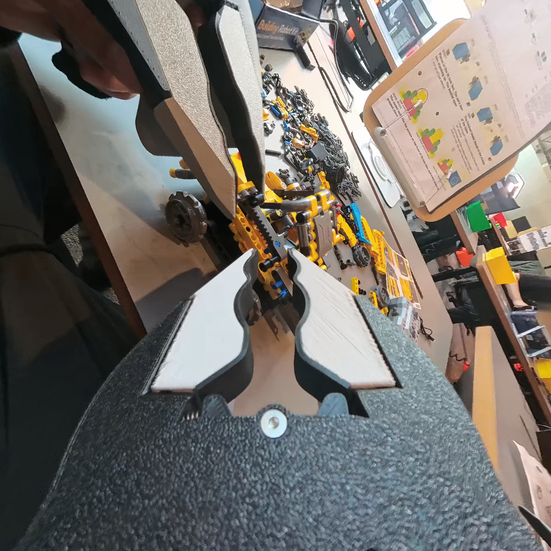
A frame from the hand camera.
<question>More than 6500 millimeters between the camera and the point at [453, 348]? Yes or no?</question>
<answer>No</answer>
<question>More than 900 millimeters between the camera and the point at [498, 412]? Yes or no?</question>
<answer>No</answer>
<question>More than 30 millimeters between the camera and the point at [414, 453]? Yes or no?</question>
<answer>Yes</answer>
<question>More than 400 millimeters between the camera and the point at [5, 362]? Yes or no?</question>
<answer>No</answer>
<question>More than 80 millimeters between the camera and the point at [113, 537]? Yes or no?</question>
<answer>No</answer>
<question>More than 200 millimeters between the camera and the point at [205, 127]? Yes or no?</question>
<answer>No</answer>
